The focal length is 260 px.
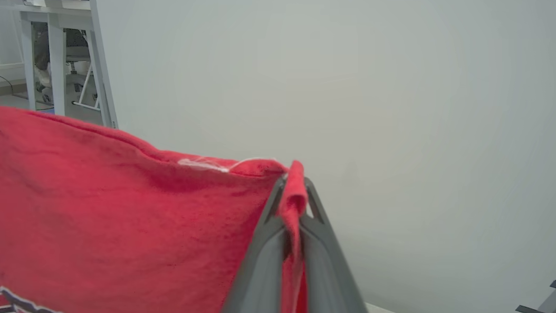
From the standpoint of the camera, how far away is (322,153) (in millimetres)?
561

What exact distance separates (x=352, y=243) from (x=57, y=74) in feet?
4.40

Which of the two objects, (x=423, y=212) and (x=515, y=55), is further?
(x=423, y=212)

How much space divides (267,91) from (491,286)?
641 mm

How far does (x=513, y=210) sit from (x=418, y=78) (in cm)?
30.5

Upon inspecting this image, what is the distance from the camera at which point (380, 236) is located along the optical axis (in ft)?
1.91

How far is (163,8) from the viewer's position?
0.58 meters

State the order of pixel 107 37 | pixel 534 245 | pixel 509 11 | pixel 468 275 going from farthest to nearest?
pixel 107 37
pixel 468 275
pixel 534 245
pixel 509 11

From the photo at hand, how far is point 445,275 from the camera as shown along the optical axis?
0.56 metres

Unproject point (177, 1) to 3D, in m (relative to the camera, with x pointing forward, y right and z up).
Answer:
(0.560, -0.218, 0.335)

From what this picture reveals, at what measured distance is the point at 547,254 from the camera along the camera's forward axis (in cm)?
45.7

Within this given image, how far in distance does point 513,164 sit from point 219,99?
23.47 inches

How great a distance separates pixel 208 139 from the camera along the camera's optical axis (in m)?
0.67

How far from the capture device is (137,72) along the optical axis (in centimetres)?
67.9

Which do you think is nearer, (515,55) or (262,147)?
(515,55)

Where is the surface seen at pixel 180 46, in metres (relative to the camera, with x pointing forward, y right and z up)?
(0.598, -0.224, 0.252)

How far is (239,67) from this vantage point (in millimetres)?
560

